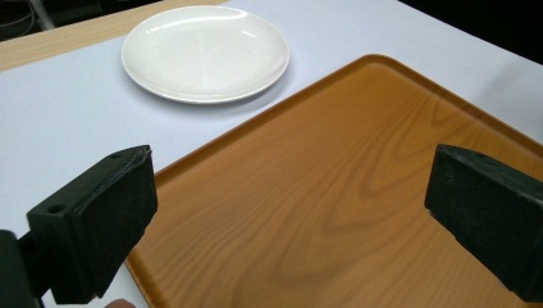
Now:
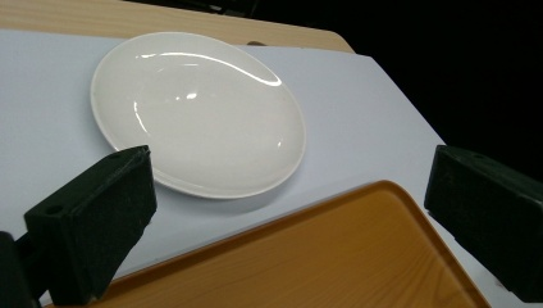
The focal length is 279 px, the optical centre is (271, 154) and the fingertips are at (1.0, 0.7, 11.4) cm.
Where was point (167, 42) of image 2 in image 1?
[165, 17]
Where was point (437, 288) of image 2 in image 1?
[434, 114]
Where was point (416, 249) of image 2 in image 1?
[410, 95]
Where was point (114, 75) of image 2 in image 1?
[135, 48]
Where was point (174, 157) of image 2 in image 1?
[194, 88]
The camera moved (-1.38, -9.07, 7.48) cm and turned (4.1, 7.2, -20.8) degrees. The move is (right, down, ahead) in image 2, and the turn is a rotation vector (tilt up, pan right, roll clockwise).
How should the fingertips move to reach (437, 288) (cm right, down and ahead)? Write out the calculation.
Match in image 1: (434, 114)
Lens distortion: small
Corrected for the turn = (434, 114) rotated by (-4.1, -7.2, 20.8) degrees = (390, 186)
Parallax in y = 186 - 288 = -102 px
Pixels from centre = 186 - 154 = 32 px
Depth = (focal length * move down - pixels from centre * move ahead) / parallax = (279 * (-9.07) - 32 * 7.48) / (-102) = (-2530.53 - 239.36) / (-102) = -2769.89 / (-102) = 27.2 cm
Right of the camera: about 16.3 cm
Down from the camera: about 13.2 cm
Offset = (right, down, depth) - fingertips = (16.3, 13.2, 27.2) - (1.0, 0.7, 11.4) = (15.3, 12.5, 15.8) cm
Between the fingers? no
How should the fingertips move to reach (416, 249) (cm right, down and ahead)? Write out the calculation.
Match in image 1: (410, 95)
Lens distortion: small
Corrected for the turn = (410, 95) rotated by (-4.1, -7.2, 20.8) degrees = (376, 161)
Parallax in y = 161 - 249 = -88 px
Pixels from centre = 161 - 154 = 7 px
Depth = (focal length * move down - pixels from centre * move ahead) / parallax = (279 * (-9.07) - 7 * 7.48) / (-88) = (-2530.53 - 52.36) / (-88) = -2582.89 / (-88) = 29.4 cm
Right of the camera: about 15.5 cm
Down from the camera: about 10.1 cm
Offset = (right, down, depth) - fingertips = (15.5, 10.1, 29.4) - (1.0, 0.7, 11.4) = (14.5, 9.4, 18.0) cm
Between the fingers? no
